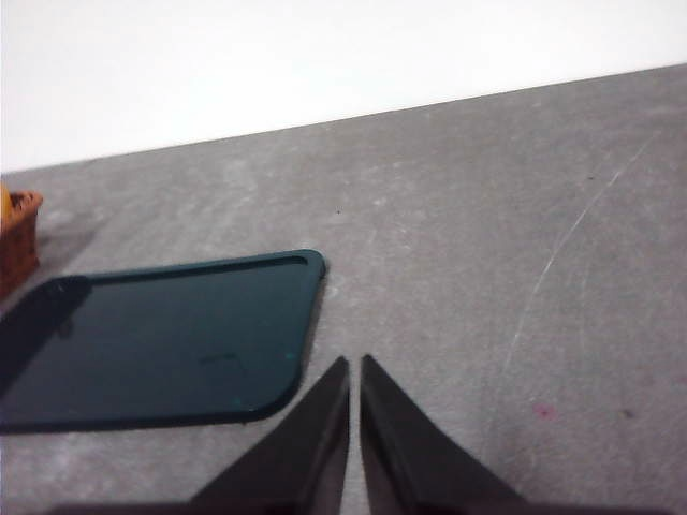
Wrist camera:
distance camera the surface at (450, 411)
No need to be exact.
25 centimetres
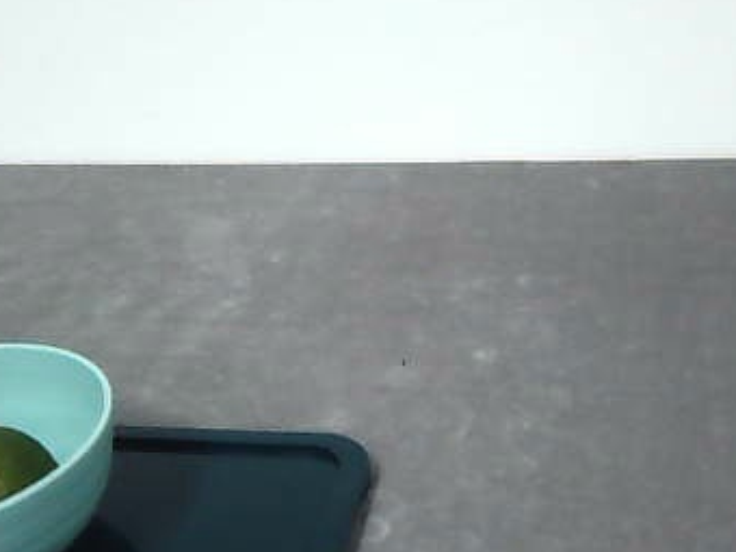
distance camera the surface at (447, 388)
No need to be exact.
46 centimetres
